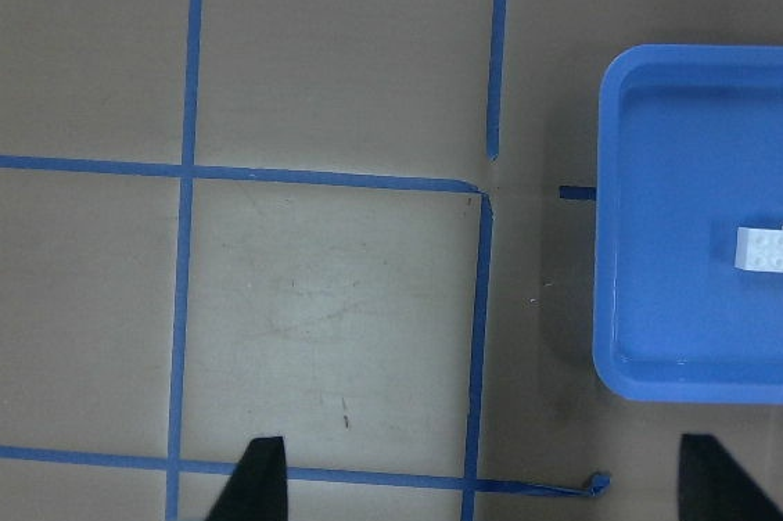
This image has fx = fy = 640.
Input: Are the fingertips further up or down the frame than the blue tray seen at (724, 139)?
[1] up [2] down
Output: 2
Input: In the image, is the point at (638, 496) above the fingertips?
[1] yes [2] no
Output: 2
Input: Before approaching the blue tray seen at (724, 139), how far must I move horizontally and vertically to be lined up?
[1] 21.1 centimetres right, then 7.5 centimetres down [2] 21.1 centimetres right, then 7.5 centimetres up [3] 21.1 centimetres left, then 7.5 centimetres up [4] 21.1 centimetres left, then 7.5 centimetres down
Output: 2
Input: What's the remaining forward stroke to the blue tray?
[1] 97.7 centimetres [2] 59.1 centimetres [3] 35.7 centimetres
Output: 3
